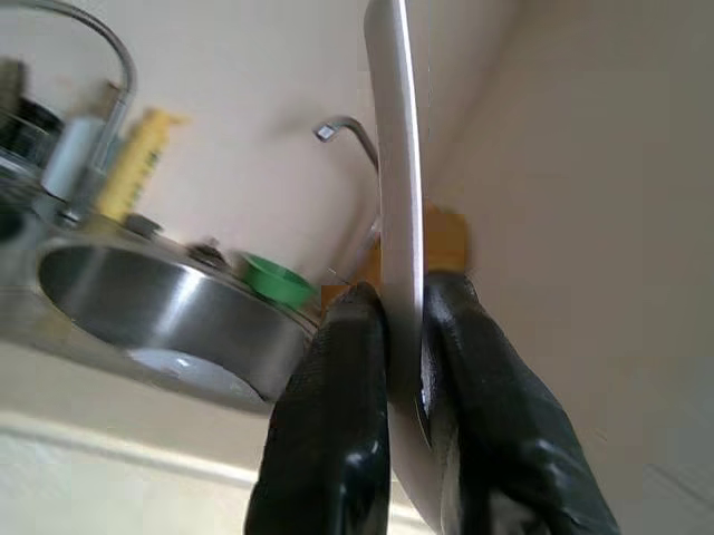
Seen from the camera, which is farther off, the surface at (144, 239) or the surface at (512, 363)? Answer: The surface at (144, 239)
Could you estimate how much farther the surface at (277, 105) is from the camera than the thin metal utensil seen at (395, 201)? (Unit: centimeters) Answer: Approximately 75 centimetres
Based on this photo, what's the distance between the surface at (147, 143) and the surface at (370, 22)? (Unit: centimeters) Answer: Approximately 79 centimetres
